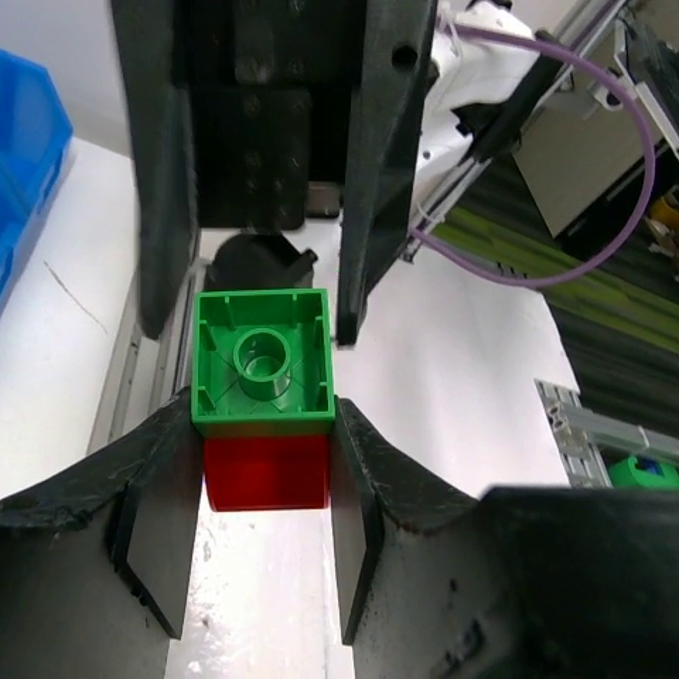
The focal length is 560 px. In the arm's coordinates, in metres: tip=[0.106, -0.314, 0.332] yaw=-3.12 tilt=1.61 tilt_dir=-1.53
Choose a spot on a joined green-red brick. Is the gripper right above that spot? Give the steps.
Joined green-red brick: at (260, 365)
Spot straight below the gripper: (266, 406)
Error right in the picture ≈ -0.007 m
Error up in the picture ≈ 0.001 m
Picture right, in the arm's axes = (cos(yaw), sin(yaw)) = (cos(-3.12), sin(-3.12)) = (-1.000, -0.022)
Picture up, in the arm's axes = (-sin(yaw), cos(yaw)) = (0.022, -1.000)
Move = error right × picture right + error up × picture up = -0.007 × (-1.000, -0.022) + 0.001 × (0.022, -1.000) = (0.007, -0.001) m
Target = tip + move = (0.106, -0.314) + (0.007, -0.001) = (0.113, -0.315) m
Length of the move = √(0.007² + (-0.001)²) = 0.007 m
Lined up (within 0.02 m)? 0.007 < 0.02, so yes
